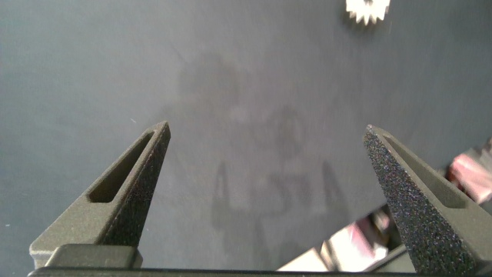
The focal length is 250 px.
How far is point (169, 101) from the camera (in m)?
0.28
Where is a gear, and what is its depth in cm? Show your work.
Position in the image: (371, 11)
Endpoints: (349, 12), (387, 12)
Apparent size = 387 − 349 = 38 px
Real size ≈ 3.6 cm
Depth = focal length × real size / apparent size = 250 × 3.6 / 38 = 23.7 cm
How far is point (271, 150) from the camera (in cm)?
26.2
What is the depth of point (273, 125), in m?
0.27
